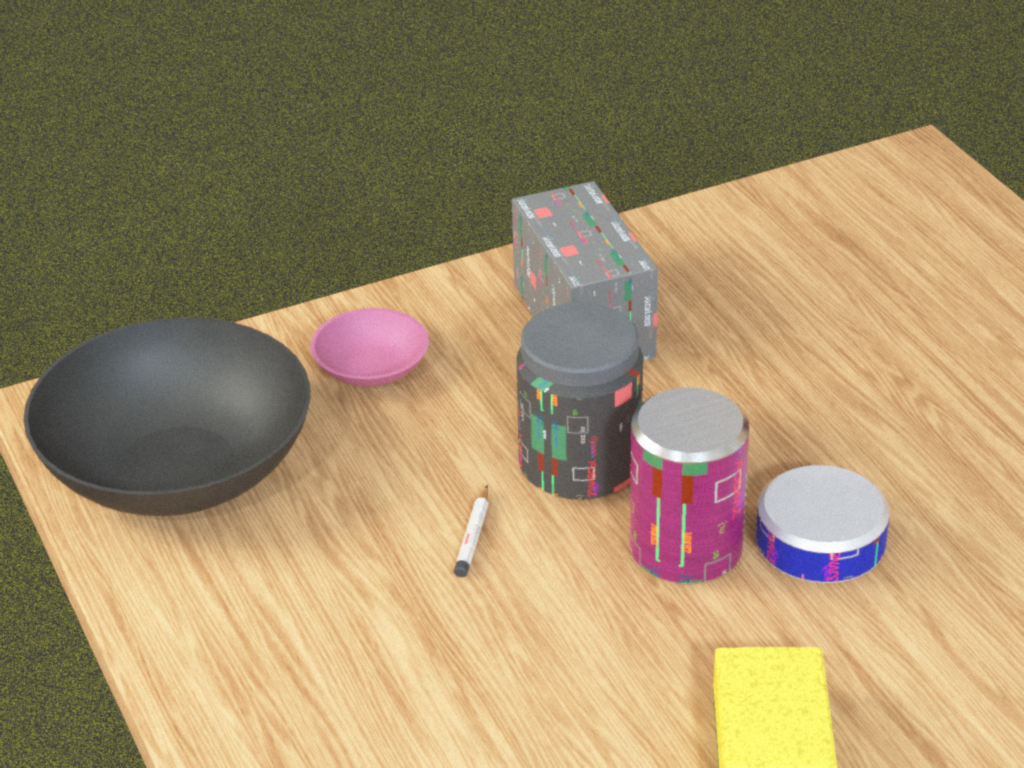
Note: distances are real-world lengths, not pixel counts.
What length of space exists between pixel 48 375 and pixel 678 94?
1.852 m

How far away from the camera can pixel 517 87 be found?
10.803 ft

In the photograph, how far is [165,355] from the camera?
160.3 cm

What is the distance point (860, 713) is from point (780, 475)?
189mm

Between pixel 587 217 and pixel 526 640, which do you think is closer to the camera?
pixel 526 640

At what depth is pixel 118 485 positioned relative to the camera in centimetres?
153.7

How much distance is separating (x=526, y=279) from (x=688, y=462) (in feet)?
1.109

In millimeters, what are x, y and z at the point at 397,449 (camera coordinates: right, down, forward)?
(-80, 46, 1569)

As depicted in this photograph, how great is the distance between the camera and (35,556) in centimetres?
250.5

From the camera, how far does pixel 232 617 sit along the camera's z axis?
4.720 feet

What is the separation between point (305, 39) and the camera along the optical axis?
341.9cm

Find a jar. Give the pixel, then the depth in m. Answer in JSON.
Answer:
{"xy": [578, 399], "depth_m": 1.462}

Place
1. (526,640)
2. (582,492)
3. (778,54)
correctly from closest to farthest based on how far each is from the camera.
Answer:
(526,640) → (582,492) → (778,54)

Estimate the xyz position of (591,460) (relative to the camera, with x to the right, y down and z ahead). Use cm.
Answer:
(5.3, 5.1, 149.4)

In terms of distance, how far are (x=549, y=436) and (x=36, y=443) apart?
13.50 inches

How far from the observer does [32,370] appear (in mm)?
2776

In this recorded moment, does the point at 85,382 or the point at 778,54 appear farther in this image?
the point at 778,54

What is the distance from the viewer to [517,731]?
1355 mm
